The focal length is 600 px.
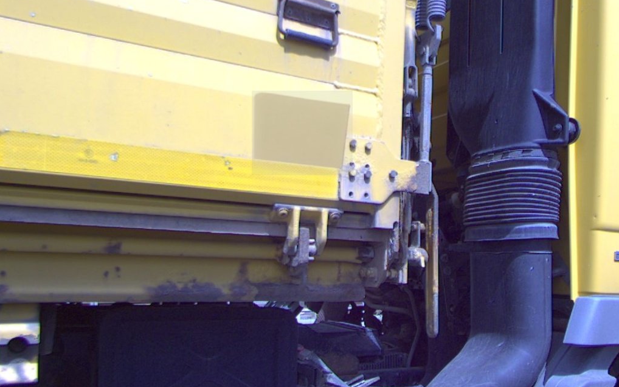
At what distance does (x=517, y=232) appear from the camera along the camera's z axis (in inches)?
64.0

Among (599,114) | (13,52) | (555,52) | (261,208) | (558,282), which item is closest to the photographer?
(261,208)

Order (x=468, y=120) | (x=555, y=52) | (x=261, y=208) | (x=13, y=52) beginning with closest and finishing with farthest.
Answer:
1. (x=261, y=208)
2. (x=13, y=52)
3. (x=555, y=52)
4. (x=468, y=120)

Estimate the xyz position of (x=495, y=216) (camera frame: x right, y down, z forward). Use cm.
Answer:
(50, 6, 157)

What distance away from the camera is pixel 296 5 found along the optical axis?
112cm

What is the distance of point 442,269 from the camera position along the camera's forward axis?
77.0 inches

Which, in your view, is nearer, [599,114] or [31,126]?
[31,126]

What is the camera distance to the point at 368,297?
9.12 ft

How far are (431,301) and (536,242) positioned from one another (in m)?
0.46

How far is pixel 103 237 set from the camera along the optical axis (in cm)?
104

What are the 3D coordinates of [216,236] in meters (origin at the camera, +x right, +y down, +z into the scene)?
(-0.18, 0.08, 1.18)

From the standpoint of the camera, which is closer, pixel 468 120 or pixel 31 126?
pixel 31 126

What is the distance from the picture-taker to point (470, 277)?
67.0 inches

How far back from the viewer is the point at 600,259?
1376 millimetres

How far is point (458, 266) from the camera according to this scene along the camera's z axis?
1.78 meters

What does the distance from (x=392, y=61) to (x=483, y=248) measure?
662 mm

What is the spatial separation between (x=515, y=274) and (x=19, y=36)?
49.5 inches

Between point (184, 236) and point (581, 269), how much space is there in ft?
3.48

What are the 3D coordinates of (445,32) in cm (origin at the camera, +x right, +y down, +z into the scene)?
(26, -29, 115)

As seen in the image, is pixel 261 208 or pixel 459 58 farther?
pixel 459 58

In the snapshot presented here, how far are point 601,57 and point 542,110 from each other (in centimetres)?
28

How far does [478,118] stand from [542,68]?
326 mm

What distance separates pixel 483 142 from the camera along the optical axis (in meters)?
1.71
